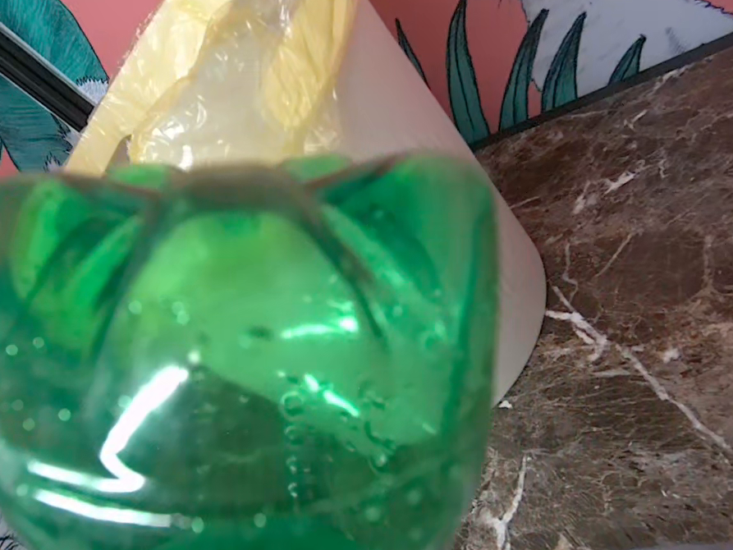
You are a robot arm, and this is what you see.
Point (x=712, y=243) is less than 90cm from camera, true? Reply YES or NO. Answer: YES
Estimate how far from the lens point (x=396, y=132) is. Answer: 31.4cm, roughly.
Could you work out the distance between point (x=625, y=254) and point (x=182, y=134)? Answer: Around 31.8cm.
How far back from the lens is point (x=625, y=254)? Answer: Somewhere near 42.4cm.
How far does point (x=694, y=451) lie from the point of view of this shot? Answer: Estimated at 32.9cm.
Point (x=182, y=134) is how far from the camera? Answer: The camera is 22.7cm from point (x=182, y=134).
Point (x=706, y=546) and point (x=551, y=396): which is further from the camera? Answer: I think point (x=551, y=396).
